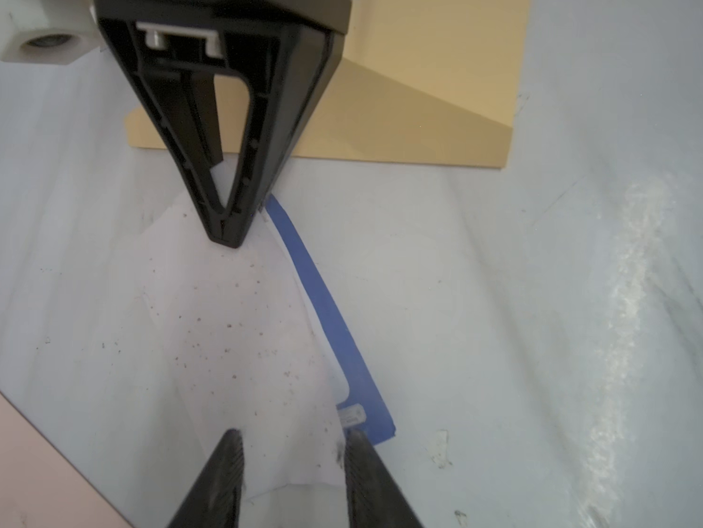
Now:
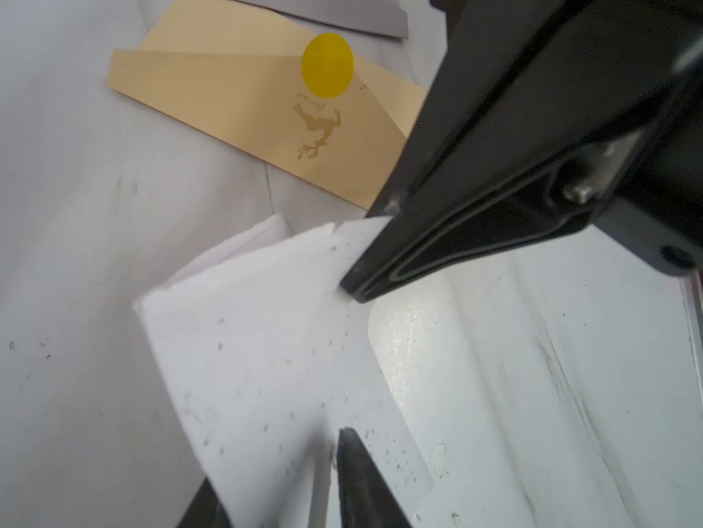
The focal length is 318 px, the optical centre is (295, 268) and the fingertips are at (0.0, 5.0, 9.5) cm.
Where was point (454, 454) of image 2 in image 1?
[459, 438]
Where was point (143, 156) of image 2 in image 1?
[155, 190]
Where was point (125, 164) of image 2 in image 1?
[145, 201]
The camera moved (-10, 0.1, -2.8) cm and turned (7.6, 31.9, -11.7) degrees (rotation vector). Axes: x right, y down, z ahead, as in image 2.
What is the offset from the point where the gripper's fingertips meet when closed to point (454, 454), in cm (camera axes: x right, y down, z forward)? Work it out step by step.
In image 1: (459, 438)
Lens distortion: small
With the camera's turn undone = (459, 438) rotated by (-7.6, -31.9, 11.7) degrees = (234, 491)
Shift in x = 234 − 454 = -220 px
Pixels from centre = 234 − 295 = -61 px
Depth = (focal length × move right − pixels from centre × move ahead) ÷ shift = (318 × (-10) − (-61) × (-2.8)) ÷ (-220) = (-3180 − 170.8) ÷ (-220) = -3350.8 ÷ (-220) = 15.2 cm
Right of the camera ≈ 7.6 cm
Down from the camera ≈ 8.3 cm
From the fingertips = (right, down, depth) − fingertips = (7.6, 8.3, 15.2) − (0.0, 5.0, 9.5) = (7.6, 3.3, 5.7) cm
Would closing now pinch that exact spot? no
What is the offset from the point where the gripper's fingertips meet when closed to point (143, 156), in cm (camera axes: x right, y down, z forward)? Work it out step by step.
In image 1: (155, 190)
Lens distortion: small
With the camera's turn undone = (155, 190) rotated by (-7.6, -31.9, 11.7) degrees = (-120, 139)
Shift in x = -120 − 143 = -263 px
Pixels from centre = -120 − 295 = -415 px
Depth = (focal length × move right − pixels from centre × move ahead) ÷ shift = (318 × (-10) − (-415) × (-2.8)) ÷ (-263) = (-3180 − 1162) ÷ (-263) = -4342 ÷ (-263) = 16.5 cm
Right of the camera ≈ -7.9 cm
Down from the camera ≈ -5.4 cm
From the fingertips = (right, down, depth) − fingertips = (-7.9, -5.4, 16.5) − (0.0, 5.0, 9.5) = (-7.9, -10.4, 7.0) cm
Would closing now pinch that exact spot? no
